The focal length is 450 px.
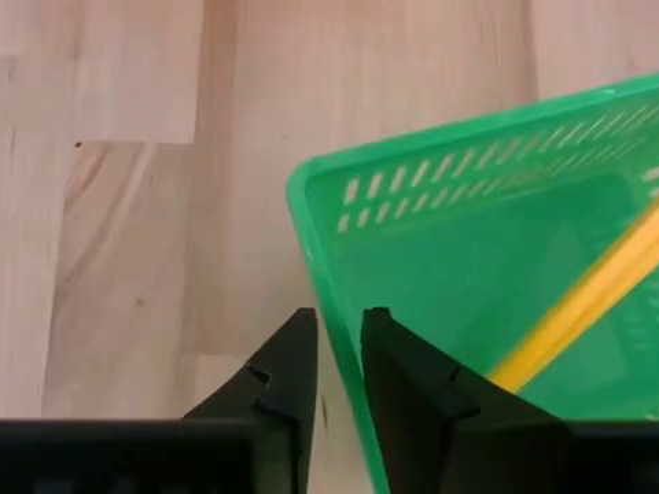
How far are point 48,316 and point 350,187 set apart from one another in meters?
0.12

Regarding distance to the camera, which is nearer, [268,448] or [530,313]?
[268,448]

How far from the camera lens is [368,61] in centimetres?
18.1

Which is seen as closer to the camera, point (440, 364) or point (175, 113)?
point (440, 364)

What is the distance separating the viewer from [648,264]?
0.14 metres

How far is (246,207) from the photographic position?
0.17 meters

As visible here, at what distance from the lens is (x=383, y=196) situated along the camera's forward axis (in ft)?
0.47

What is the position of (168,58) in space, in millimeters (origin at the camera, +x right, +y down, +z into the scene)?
(-64, -75, 173)

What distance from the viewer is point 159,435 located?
0.110ft

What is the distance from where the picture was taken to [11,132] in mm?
161

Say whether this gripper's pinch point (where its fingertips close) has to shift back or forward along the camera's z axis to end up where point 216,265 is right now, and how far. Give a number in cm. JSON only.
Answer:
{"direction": "forward", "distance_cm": 5.1}

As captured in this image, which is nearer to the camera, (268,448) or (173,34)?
(268,448)

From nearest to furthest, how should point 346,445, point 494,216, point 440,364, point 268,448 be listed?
point 268,448 < point 440,364 < point 346,445 < point 494,216

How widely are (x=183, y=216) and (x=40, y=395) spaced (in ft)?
0.26

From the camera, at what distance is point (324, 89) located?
0.580 ft

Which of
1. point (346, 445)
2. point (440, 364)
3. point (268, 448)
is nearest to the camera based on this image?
point (268, 448)

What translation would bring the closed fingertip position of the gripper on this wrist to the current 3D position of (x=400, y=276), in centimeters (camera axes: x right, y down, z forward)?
(2.2, -0.8, 5.7)

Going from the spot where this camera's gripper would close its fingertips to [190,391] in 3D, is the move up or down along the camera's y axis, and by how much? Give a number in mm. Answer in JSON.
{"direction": "down", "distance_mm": 31}

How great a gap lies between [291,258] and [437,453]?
10.8 centimetres

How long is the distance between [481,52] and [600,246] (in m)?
0.09

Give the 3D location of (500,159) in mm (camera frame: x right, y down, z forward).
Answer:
(54, -28, 145)

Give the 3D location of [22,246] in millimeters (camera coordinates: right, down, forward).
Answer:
(-111, 0, 154)

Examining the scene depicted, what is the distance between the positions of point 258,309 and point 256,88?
0.284 feet

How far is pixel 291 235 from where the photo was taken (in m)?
0.17

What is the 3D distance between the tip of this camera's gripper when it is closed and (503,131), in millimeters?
70

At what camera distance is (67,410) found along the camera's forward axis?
0.480 feet

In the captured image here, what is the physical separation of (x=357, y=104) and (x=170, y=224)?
0.282 ft
